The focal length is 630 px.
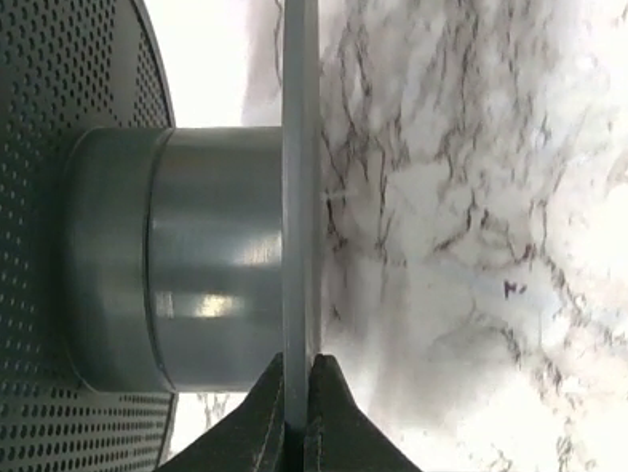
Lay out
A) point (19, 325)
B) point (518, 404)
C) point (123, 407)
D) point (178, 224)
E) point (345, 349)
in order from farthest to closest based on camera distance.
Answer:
point (345, 349)
point (518, 404)
point (123, 407)
point (178, 224)
point (19, 325)

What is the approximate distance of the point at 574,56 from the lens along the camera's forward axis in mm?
241

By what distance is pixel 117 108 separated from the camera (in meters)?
0.192

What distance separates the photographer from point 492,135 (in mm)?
259

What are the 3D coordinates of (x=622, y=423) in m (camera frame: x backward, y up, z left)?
(-0.241, -0.075, -0.124)

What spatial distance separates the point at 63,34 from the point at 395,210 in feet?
0.536

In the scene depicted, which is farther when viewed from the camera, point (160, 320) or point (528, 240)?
point (528, 240)

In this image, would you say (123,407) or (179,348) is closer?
(179,348)

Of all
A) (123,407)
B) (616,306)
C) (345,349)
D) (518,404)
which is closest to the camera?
(123,407)

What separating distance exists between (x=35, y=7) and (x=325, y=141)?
0.546 ft

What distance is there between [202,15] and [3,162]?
0.714 feet

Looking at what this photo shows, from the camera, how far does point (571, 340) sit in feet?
0.817

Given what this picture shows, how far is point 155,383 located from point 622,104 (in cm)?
19.3

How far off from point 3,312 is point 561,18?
0.218 m

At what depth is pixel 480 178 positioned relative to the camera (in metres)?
0.263

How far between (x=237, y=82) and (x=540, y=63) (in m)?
0.146

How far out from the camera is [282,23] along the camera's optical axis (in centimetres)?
30.4

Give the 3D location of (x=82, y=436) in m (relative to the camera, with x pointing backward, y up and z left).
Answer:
(-0.165, -0.054, 0.062)

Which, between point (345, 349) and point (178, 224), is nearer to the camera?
point (178, 224)

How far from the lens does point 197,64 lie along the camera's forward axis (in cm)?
33.1

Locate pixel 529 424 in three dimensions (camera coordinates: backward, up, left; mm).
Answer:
(-260, -81, -93)

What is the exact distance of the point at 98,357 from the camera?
163 millimetres

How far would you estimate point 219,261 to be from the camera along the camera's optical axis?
0.157 meters
